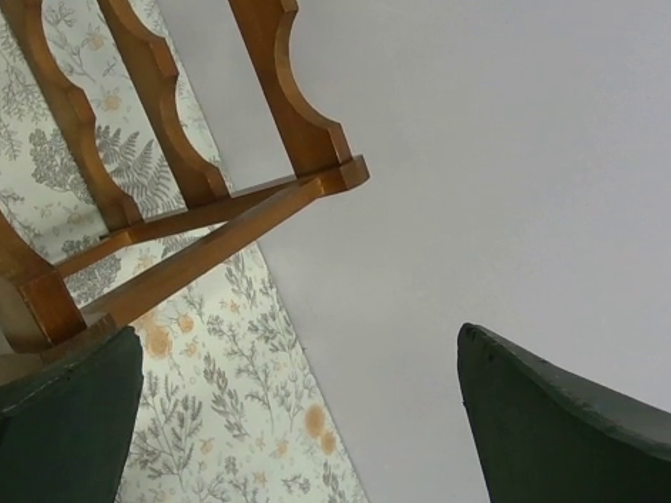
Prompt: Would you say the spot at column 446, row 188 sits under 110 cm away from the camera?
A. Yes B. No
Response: A

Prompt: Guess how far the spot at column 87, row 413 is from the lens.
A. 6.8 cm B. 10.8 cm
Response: B

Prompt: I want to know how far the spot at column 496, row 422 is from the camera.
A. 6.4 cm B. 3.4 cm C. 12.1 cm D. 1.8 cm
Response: C

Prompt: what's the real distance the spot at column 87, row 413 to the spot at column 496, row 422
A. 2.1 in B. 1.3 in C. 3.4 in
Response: C

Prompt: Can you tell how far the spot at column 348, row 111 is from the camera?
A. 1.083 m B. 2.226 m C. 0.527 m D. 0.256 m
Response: C

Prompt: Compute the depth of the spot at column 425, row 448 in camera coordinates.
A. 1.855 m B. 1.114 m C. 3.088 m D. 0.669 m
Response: D

